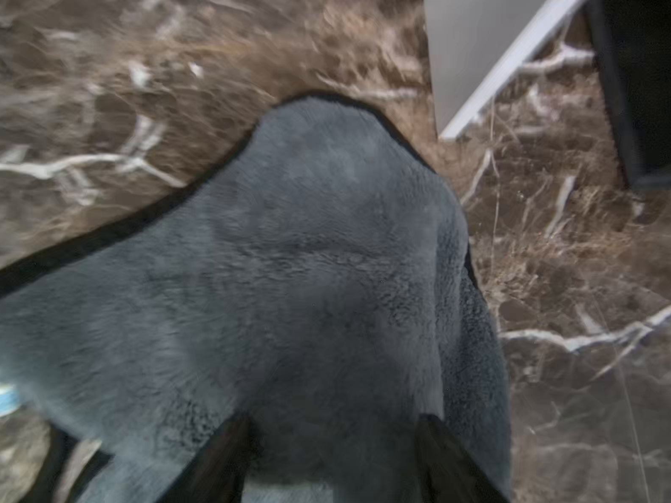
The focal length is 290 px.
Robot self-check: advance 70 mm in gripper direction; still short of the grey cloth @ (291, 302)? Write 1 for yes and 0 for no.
0
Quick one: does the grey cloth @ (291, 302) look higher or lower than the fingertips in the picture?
higher
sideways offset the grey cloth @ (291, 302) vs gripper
0.8 in left
